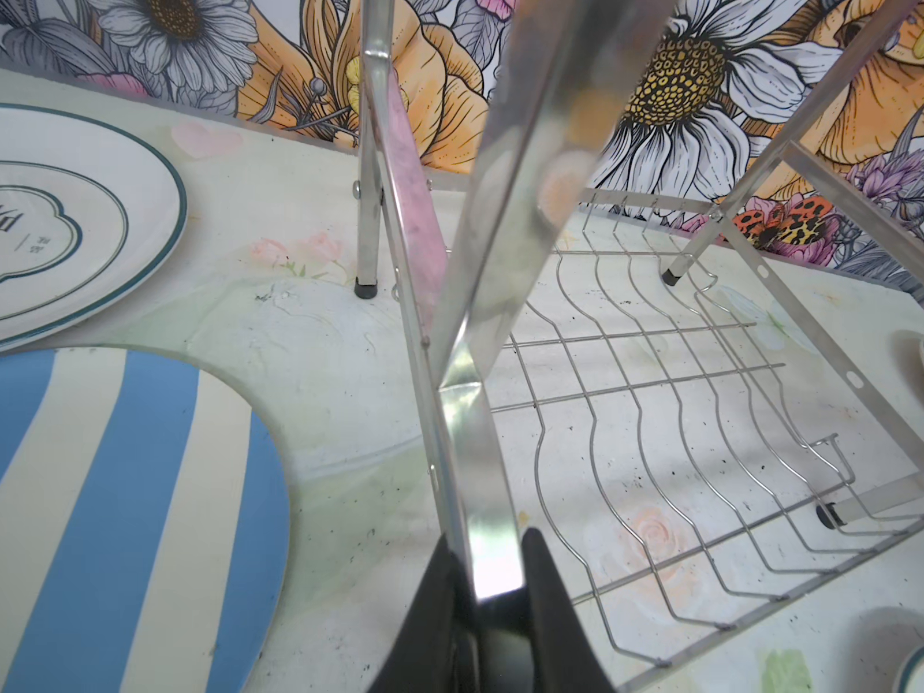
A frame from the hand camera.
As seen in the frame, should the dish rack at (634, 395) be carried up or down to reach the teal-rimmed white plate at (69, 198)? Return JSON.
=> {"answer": "up"}
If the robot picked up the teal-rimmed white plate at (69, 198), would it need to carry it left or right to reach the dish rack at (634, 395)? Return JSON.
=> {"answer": "right"}
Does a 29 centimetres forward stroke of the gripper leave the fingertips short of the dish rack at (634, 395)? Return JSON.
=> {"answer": false}
